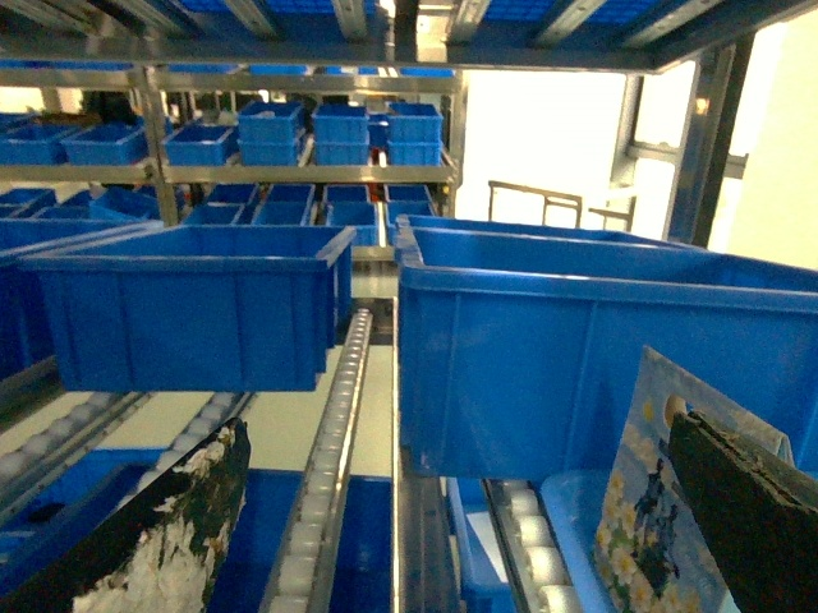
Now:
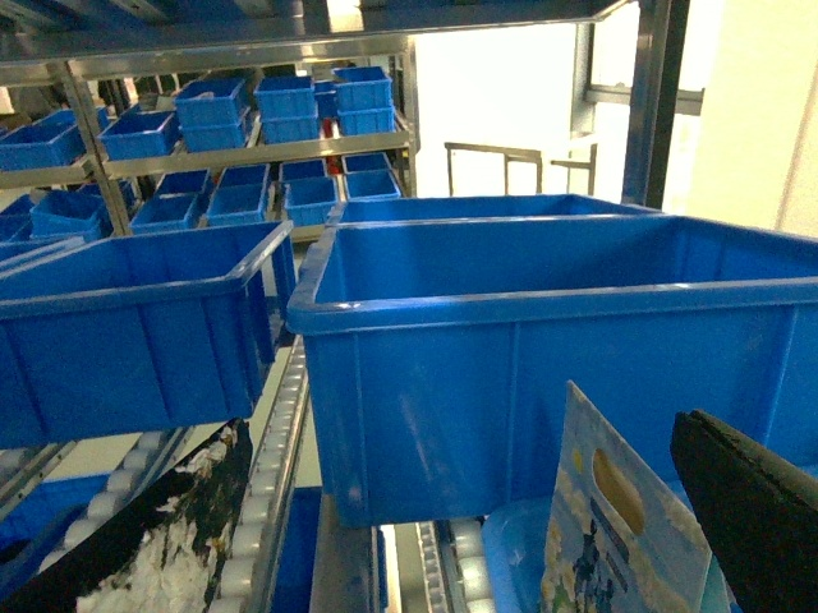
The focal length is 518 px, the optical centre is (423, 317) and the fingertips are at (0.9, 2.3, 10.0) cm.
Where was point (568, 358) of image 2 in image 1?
[634, 340]
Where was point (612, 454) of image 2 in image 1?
[687, 394]
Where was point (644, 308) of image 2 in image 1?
[707, 302]
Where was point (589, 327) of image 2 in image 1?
[655, 315]
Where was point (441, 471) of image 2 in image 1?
[511, 433]
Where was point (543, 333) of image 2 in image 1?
[615, 316]
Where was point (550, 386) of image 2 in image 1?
[616, 364]
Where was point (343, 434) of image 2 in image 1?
[432, 391]
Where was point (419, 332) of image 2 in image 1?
[512, 300]
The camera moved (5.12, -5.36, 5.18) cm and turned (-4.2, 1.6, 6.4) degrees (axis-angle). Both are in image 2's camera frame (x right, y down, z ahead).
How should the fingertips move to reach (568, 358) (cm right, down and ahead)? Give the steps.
In image 1: (634, 340)
Lens distortion: small
Corrected for the turn = (634, 340) rotated by (4.2, -1.6, -6.4) degrees = (617, 279)
Shift in y = 279 - 358 = -79 px
Pixels from centre = 279 - 317 = -38 px
Depth = (focal length * move down - pixels from centre * move ahead) / shift = (518 * (-5.36) - (-38) * 5.18) / (-79) = (-2776.48 - (-196.84)) / (-79) = -2579.64 / (-79) = 32.7 cm
Right of the camera = (x - centre x) * depth / focal length = (568 - 423) * 32.7 / 518 = 9.2 cm
Down from the camera = (y - centre y) * depth / focal length = (358 - 317) * 32.7 / 518 = 2.6 cm
From the fingertips = (right, down, depth) - fingertips = (9.2, 2.6, 32.7) - (0.9, 2.3, 10.0) = (8.3, 0.3, 22.7) cm
Is that point where the fingertips would close? no
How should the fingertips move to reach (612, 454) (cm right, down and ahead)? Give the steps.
In image 1: (687, 394)
Lens distortion: small
Corrected for the turn = (687, 394) rotated by (4.2, -1.6, -6.4) degrees = (672, 326)
Shift in y = 326 - 454 = -128 px
Pixels from centre = 326 - 317 = 9 px
Depth = (focal length * move down - pixels from centre * move ahead) / shift = (518 * (-5.36) - 9 * 5.18) / (-128) = (-2776.48 - 46.62) / (-128) = -2823.1 / (-128) = 22.1 cm
Right of the camera = (x - centre x) * depth / focal length = (612 - 423) * 22.1 / 518 = 8.1 cm
Down from the camera = (y - centre y) * depth / focal length = (454 - 317) * 22.1 / 518 = 5.8 cm
From the fingertips = (right, down, depth) - fingertips = (8.1, 5.8, 22.1) - (0.9, 2.3, 10.0) = (7.2, 3.5, 12.1) cm
Is that point where the fingertips would close? no
